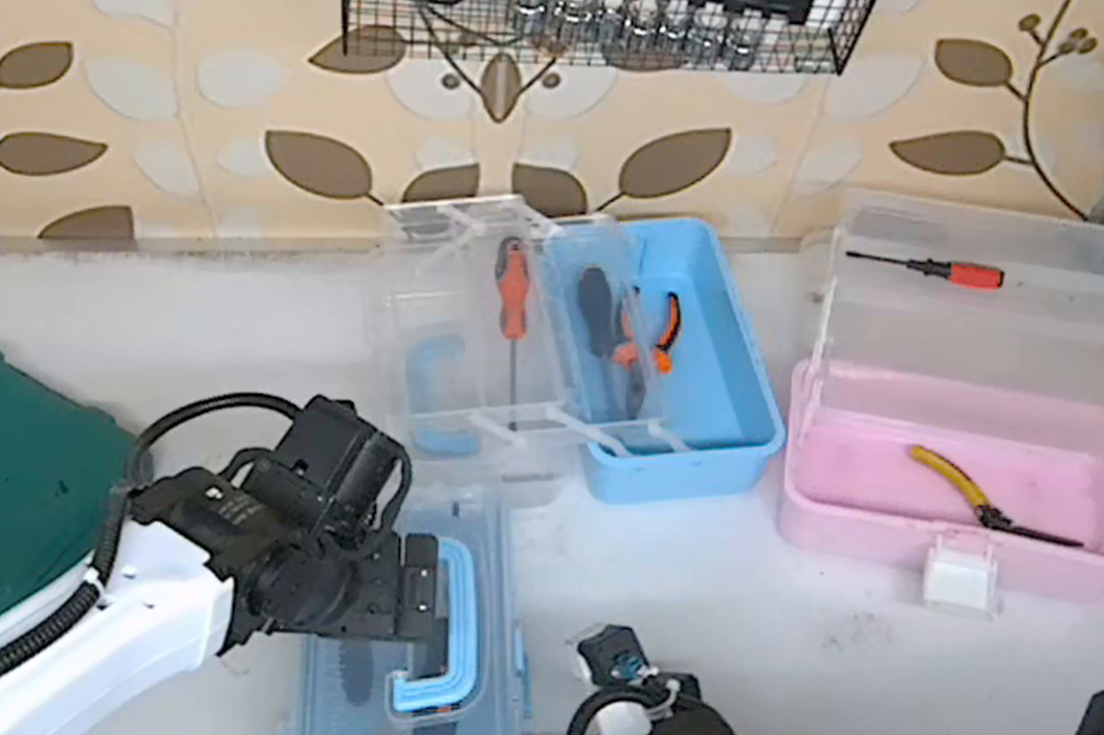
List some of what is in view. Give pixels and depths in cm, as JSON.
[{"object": "red small screwdriver", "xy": [982, 276], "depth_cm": 104.2}]
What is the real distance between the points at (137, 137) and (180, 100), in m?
0.062
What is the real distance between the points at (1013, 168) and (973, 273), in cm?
20.7
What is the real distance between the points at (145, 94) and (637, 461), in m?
0.540
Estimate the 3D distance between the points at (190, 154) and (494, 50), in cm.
29.8
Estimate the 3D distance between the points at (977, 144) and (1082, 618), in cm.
44.1
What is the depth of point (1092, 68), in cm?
109.6
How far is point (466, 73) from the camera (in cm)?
111.8
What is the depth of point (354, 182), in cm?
120.7
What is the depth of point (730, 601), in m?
0.988
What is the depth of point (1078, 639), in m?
0.973
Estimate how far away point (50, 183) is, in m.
1.202
